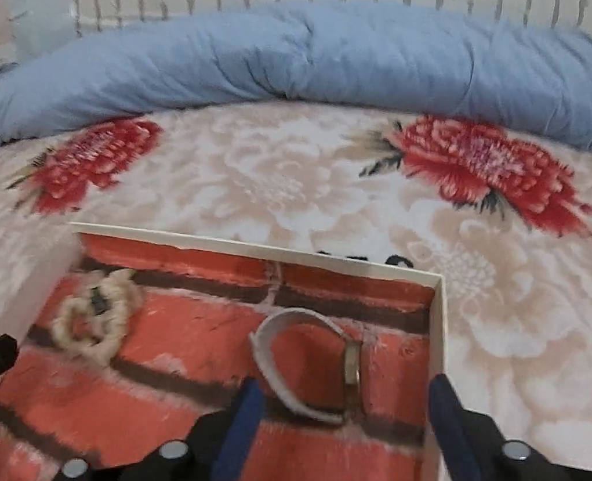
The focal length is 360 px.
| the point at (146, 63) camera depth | 0.53 meters. |
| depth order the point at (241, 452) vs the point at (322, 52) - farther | The point at (322, 52). |
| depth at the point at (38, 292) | 0.26 meters. |
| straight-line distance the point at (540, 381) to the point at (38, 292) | 0.41 meters. |
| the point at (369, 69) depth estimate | 0.48 meters. |
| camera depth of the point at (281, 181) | 0.37 meters. |
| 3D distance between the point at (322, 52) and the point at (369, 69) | 0.07 meters. |
